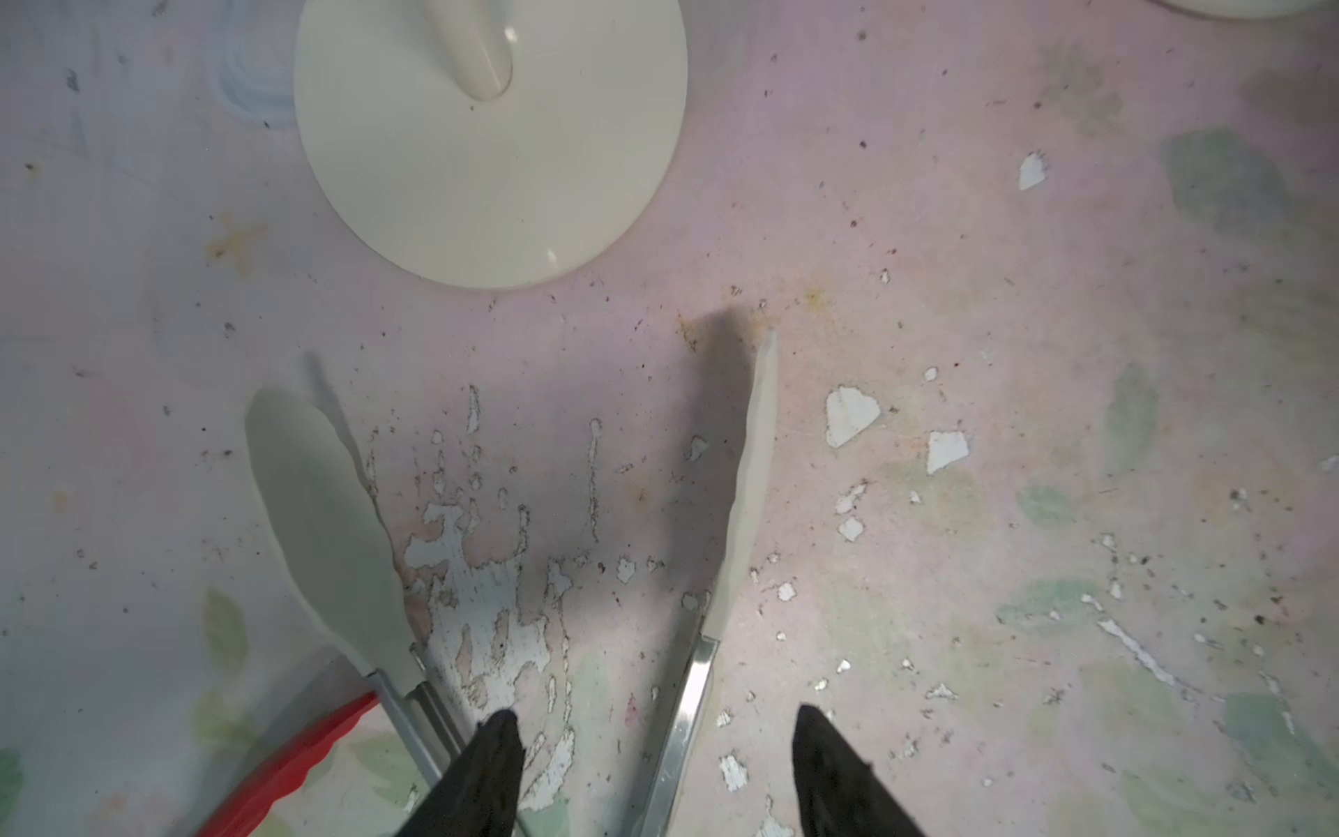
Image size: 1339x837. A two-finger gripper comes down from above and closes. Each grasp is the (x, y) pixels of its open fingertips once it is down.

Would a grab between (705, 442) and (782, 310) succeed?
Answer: Yes

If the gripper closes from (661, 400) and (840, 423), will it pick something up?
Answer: No

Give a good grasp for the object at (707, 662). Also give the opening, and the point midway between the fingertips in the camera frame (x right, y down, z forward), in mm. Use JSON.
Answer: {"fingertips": [[758, 547], [773, 297]], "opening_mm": 81, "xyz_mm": [38, -8, 162]}

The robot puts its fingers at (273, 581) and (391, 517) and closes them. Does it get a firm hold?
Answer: Yes

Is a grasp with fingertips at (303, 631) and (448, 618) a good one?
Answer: Yes

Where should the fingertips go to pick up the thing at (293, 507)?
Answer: [[284, 624], [428, 561]]

